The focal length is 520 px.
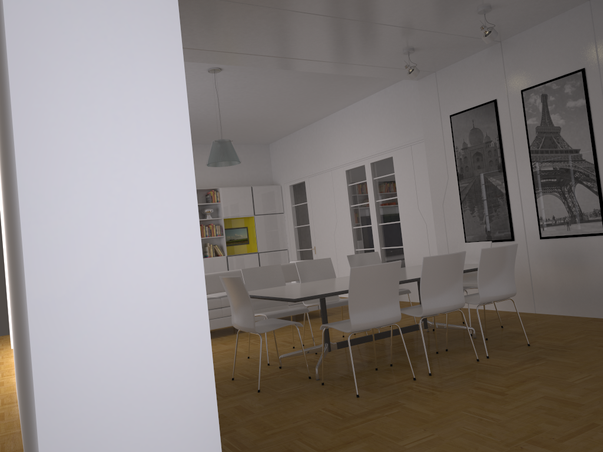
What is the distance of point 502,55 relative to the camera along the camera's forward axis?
21.0 ft

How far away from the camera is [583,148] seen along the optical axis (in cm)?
558

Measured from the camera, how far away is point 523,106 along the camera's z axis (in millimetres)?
6183

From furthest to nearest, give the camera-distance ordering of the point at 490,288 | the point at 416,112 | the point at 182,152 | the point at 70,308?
the point at 416,112 → the point at 490,288 → the point at 182,152 → the point at 70,308

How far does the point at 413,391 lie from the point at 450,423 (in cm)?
68

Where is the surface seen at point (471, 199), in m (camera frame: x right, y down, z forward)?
(2.26, -0.21, 6.94)

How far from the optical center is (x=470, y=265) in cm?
533

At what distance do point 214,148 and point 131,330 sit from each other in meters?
5.58

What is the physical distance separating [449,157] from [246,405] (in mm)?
4755

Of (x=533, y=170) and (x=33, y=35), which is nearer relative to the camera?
(x=33, y=35)

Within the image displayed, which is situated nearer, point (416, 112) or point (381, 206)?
point (416, 112)

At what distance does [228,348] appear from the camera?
6079 millimetres

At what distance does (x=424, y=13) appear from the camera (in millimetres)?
5308

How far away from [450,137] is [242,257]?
5.62 metres

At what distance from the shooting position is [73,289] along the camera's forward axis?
3.84ft

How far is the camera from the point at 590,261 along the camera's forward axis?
562cm

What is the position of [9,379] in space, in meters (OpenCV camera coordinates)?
(-3.15, 1.78, 5.64)

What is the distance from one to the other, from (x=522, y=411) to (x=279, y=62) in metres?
4.66

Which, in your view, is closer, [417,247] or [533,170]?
[533,170]

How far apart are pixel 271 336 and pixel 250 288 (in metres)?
1.35

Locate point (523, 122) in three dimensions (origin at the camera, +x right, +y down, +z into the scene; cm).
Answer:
(264, -110, 620)

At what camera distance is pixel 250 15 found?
194 inches

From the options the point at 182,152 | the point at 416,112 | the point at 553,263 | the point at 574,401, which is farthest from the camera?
the point at 416,112
